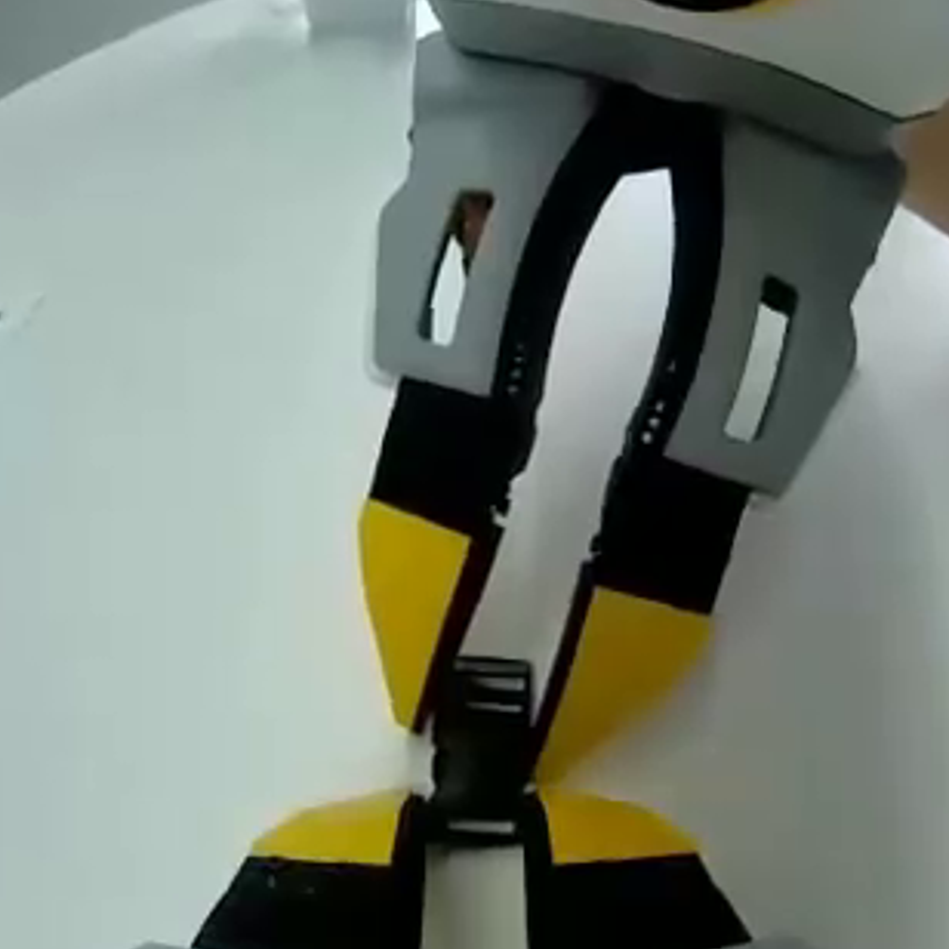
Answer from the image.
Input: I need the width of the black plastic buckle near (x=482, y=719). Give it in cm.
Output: 1.8
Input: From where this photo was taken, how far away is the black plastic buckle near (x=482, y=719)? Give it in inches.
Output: 4.8
